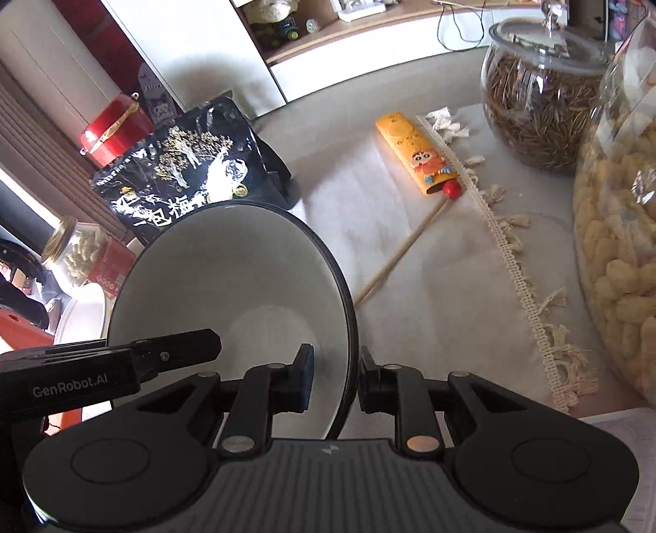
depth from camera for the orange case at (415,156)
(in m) Close to 0.327 metres.
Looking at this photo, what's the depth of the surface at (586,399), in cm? 16.8 centimetres, roughly.
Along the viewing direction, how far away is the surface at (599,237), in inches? Roughly 5.5 inches from the viewpoint.
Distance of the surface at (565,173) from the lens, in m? It's roughly 0.260 metres from the lens.
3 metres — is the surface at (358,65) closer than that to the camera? Yes
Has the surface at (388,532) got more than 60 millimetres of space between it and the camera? No
